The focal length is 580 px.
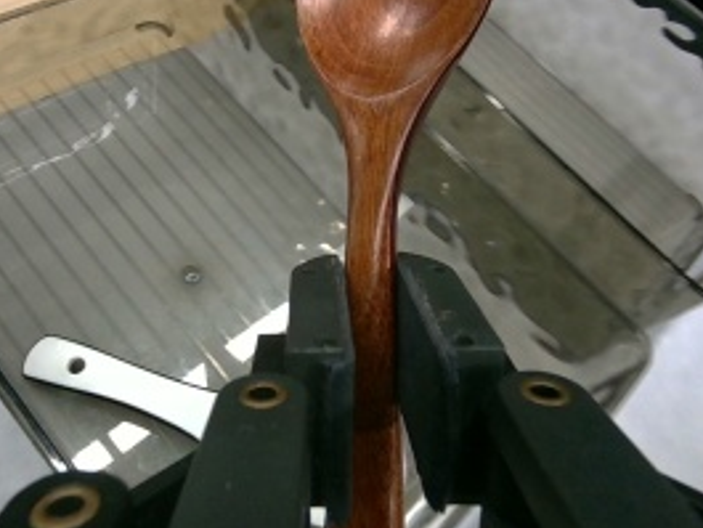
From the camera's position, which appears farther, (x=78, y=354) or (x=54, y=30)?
(x=54, y=30)

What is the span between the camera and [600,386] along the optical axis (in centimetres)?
19.3

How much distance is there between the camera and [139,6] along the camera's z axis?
0.26 m

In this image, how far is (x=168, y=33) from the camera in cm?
27.6

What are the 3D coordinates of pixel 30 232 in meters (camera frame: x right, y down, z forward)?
(-0.125, -0.012, 0.217)

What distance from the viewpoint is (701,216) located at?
1.082 ft

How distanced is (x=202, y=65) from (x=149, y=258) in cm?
11.3

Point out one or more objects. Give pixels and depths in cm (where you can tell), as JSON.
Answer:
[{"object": "pale utensil handle", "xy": [118, 375], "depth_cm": 19.0}, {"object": "wooden spoon", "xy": [383, 104]}, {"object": "ribbed bin floor", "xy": [88, 195], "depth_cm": 23.2}]

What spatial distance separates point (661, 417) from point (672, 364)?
30 mm

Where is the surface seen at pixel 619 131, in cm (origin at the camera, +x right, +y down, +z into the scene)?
(15.9, -7.9, 35.0)

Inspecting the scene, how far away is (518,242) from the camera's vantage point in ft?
0.66

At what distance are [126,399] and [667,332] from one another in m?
0.25

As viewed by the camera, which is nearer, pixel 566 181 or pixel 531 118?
pixel 566 181

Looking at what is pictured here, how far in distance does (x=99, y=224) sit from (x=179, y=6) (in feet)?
0.38

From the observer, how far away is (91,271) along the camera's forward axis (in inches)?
8.56

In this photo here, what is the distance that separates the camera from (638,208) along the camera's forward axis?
1.062 ft

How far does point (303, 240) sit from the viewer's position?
0.25 m

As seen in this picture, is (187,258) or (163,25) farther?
(163,25)
